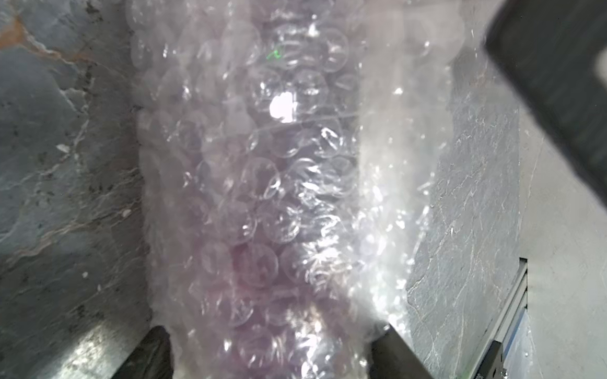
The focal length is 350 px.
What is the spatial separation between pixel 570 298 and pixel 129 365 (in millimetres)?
711

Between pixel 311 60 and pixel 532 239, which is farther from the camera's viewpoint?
pixel 532 239

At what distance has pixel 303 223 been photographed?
8.1 centimetres

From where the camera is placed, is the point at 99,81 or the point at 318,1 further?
the point at 99,81

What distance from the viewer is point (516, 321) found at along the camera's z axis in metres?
0.568

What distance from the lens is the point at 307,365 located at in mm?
85

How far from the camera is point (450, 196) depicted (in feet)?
1.059

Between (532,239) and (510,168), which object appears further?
(532,239)

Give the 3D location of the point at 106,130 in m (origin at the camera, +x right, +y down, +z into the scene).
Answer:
(-0.058, -0.016, 0.096)

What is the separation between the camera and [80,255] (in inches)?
3.71

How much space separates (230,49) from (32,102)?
0.054m

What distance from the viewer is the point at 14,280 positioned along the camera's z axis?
0.083 meters

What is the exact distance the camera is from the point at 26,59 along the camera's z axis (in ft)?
0.262

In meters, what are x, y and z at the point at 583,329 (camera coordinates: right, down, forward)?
(0.436, 0.203, 0.625)

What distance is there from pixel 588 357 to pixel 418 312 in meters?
0.536

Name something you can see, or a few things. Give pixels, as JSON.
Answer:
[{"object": "wine bottle", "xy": [257, 288]}]

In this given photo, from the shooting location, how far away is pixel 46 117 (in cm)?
8.4
